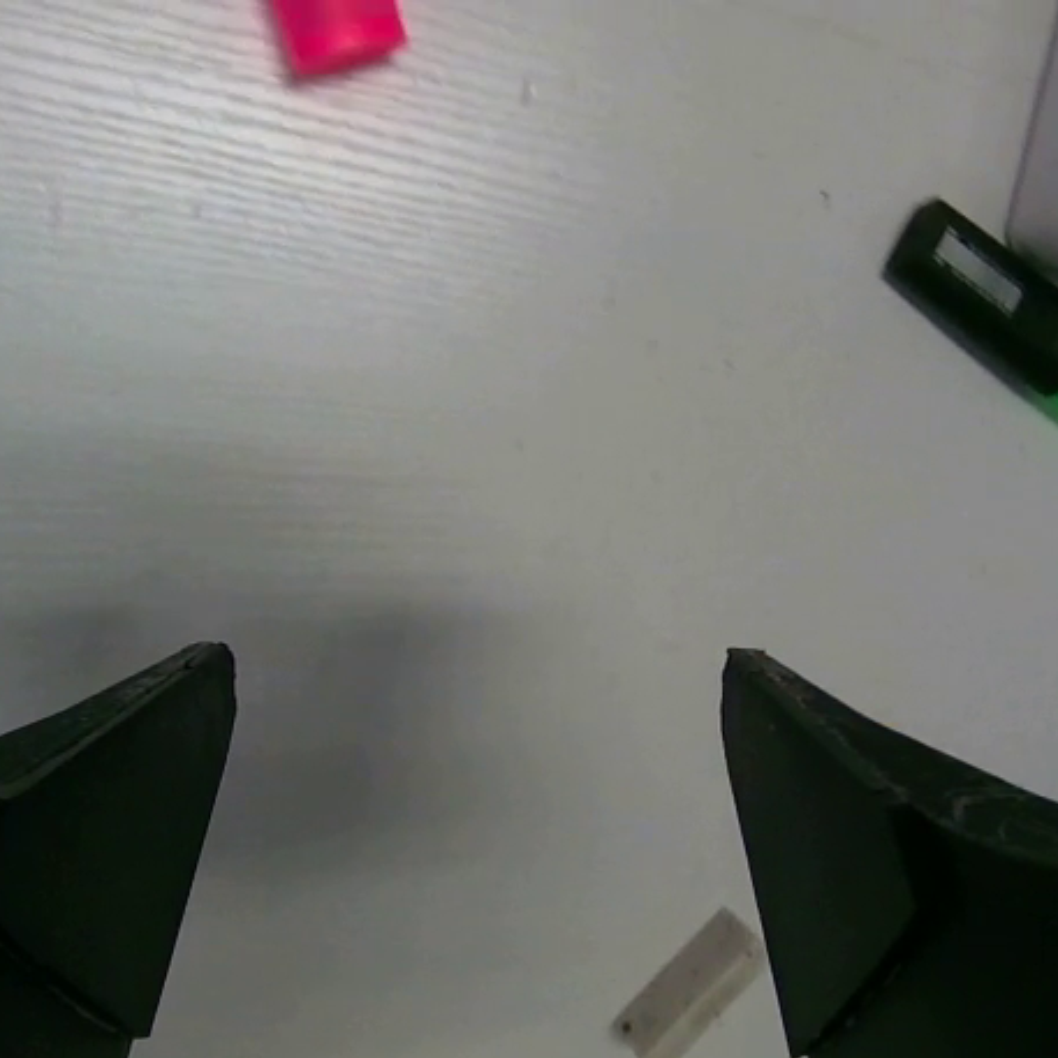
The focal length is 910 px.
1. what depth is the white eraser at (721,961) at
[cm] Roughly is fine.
29
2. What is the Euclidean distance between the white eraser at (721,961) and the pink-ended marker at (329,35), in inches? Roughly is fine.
11
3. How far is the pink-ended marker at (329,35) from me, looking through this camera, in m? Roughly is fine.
0.19
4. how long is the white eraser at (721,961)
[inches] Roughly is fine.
2
